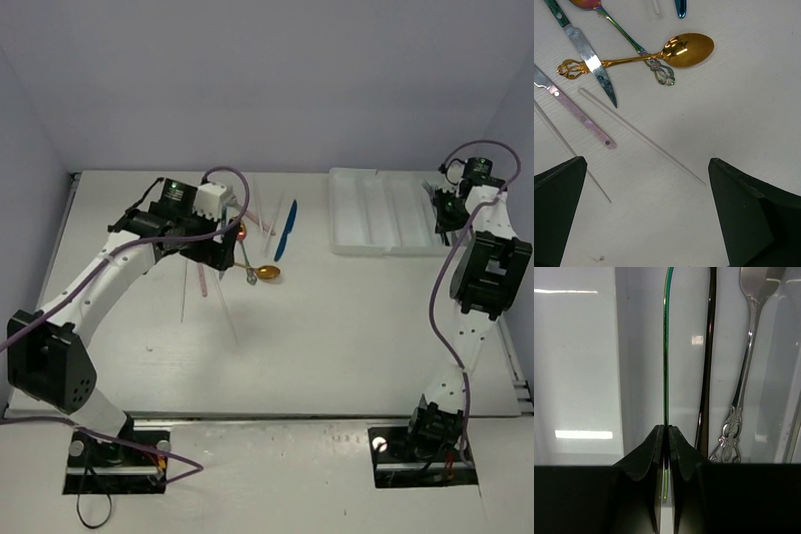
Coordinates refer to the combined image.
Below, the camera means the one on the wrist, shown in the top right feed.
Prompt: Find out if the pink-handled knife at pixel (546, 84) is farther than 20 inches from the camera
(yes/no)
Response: no

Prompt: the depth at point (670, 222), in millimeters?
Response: ~340 millimeters

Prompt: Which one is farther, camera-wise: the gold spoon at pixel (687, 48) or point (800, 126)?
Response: point (800, 126)

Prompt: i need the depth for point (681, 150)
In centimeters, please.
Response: ~32.4 centimeters

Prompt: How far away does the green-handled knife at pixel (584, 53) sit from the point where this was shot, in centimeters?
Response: ~27.7 centimeters

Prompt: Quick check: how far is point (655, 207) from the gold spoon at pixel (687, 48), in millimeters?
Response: ~233 millimeters

